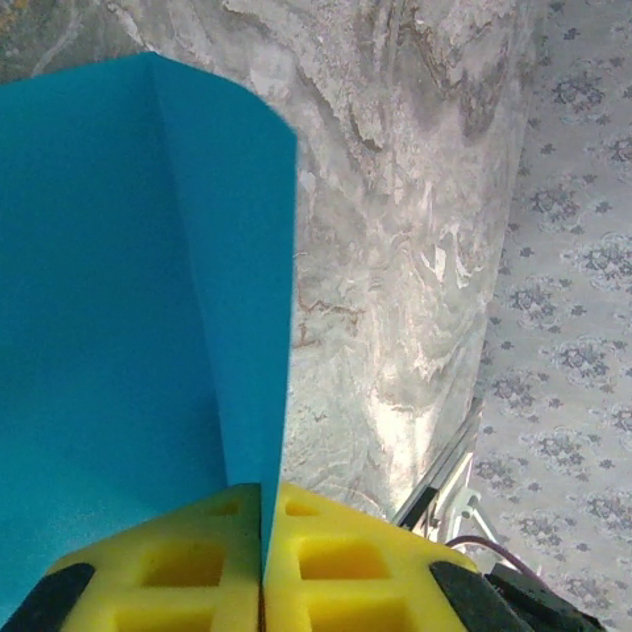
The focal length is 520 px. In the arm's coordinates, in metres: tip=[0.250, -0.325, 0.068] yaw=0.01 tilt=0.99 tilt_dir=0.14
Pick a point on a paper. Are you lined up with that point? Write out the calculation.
Paper: pixel (58, 249)
Where the gripper would land if lowered vertically: (85, 431)
Gap right in the picture ≈ -0.002 m
Gap up in the picture ≈ 0.043 m
Picture right, in the arm's axes = (cos(yaw), sin(yaw)) = (cos(0.01), sin(0.01)) = (1.000, 0.010)
Picture up, in the arm's axes = (-sin(yaw), cos(yaw)) = (-0.010, 1.000)
Move = gap right · picture right + gap up · picture up = -0.002 · (1.000, 0.010) + 0.043 · (-0.010, 1.000) = (-0.002, 0.043) m
Goal = tip + move = (0.250, -0.325) + (-0.002, 0.043) = (0.248, -0.282) m
Length of the move = √((-0.002)² + 0.043²) = 0.043 m
Lined up (within 0.02 m)? 0.043 ≥ 0.02, so no
